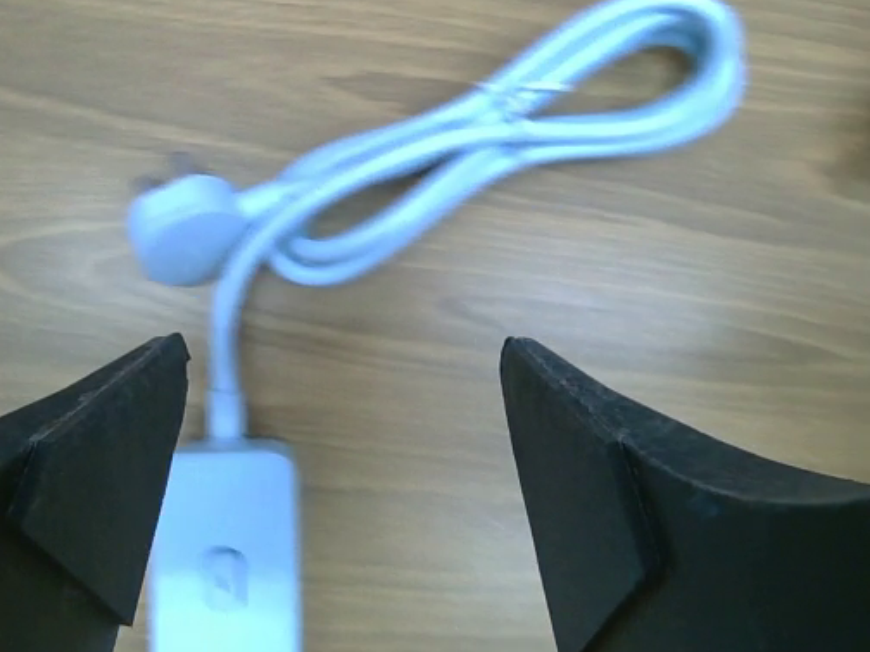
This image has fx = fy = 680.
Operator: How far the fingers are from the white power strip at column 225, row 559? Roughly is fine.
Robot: 9 centimetres
